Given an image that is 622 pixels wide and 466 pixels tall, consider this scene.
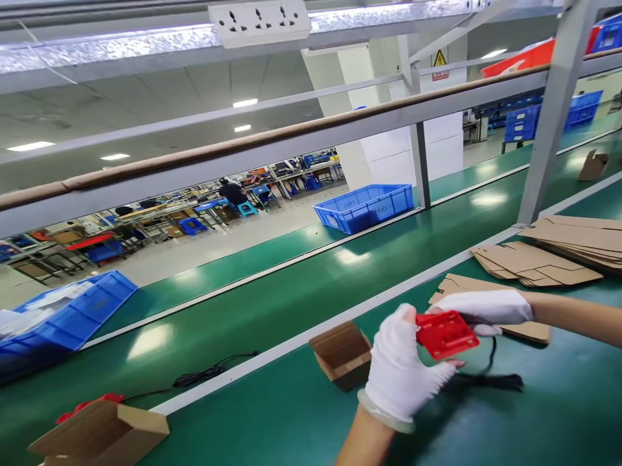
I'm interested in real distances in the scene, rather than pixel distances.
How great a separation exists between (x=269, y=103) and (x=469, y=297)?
2.693ft

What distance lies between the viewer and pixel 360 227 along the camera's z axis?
1.021 m

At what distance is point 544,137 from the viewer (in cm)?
47.9

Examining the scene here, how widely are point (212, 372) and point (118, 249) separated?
9534 mm

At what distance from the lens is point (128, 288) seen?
4.080ft

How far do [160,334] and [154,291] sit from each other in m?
0.505

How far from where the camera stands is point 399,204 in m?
1.061

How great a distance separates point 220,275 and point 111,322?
1.567 ft

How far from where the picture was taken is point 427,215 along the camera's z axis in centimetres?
110.2

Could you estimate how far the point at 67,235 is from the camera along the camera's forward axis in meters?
7.264

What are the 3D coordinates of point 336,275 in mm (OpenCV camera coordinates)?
(97, 213, 754)

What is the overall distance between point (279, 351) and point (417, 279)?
0.457 m

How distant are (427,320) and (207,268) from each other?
1.286 meters

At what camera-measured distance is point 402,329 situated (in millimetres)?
250

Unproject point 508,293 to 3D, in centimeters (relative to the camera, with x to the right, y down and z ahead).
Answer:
(26.0, 10.6, 24.0)

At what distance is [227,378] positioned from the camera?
19.63 inches

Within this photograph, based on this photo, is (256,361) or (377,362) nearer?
(377,362)

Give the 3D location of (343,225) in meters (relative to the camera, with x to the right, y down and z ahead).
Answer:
(0.166, -0.049, 1.010)

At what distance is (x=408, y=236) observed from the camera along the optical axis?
43.39 inches
